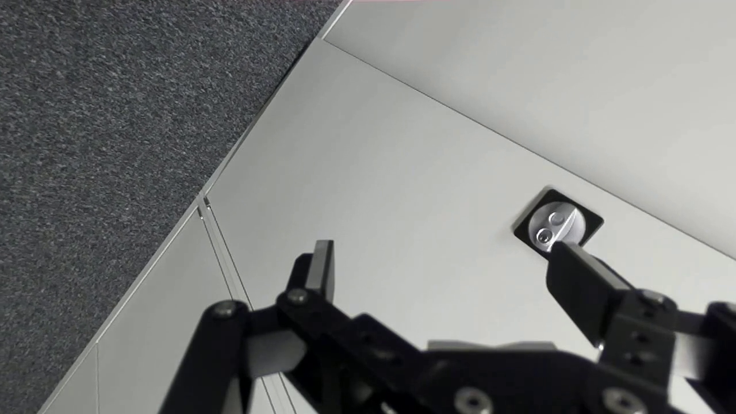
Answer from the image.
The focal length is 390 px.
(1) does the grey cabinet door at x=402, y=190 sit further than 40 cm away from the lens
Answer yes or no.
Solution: yes
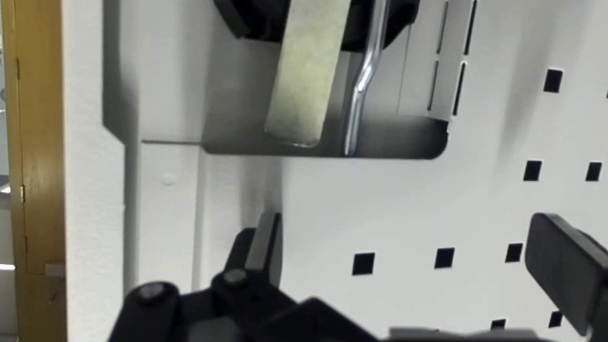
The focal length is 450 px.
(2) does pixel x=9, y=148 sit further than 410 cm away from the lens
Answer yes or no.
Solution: no
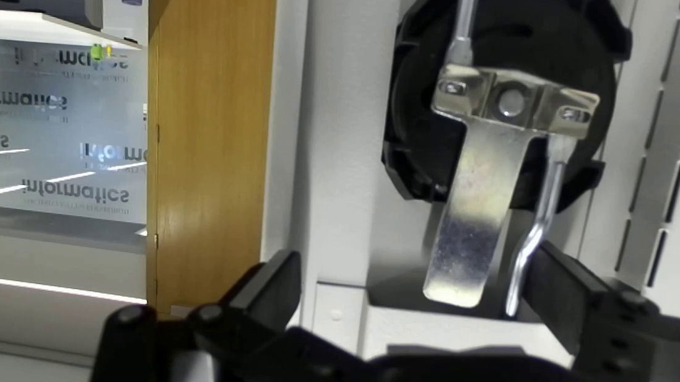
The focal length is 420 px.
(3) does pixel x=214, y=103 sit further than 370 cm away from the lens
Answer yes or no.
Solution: no
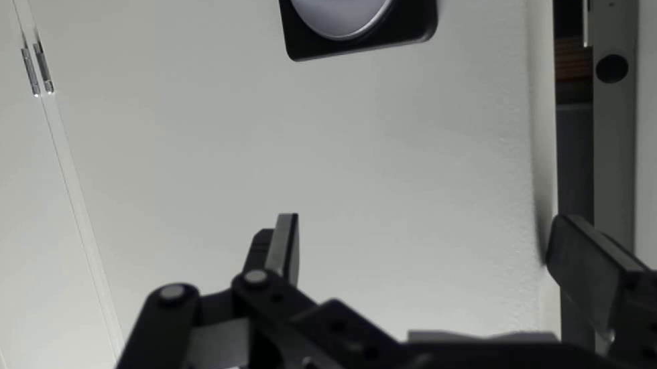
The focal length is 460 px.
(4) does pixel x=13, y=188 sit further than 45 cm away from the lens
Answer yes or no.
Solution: yes
